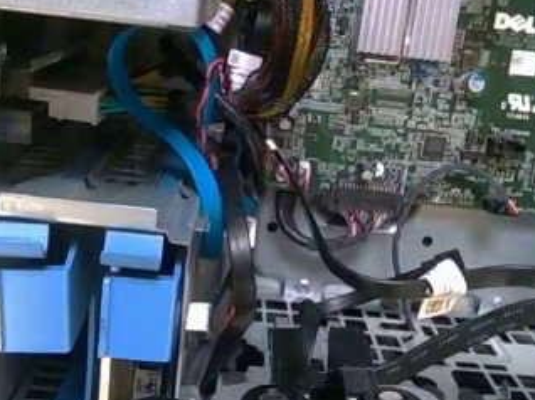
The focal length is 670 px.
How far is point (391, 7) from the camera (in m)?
0.294
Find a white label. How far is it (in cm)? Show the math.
Pixel: (448, 281)
Opposite edges: (418, 314), (460, 271)
Size in pixels = sqrt((460 - 418)**2 + (314 - 271)**2) = 60 px
Real size ~ 2.1 cm
Depth = focal length * real size / size in pixels = 670 * 2.1 / 60 = 23.4 cm
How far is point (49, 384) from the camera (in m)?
0.288
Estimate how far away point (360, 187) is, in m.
0.321
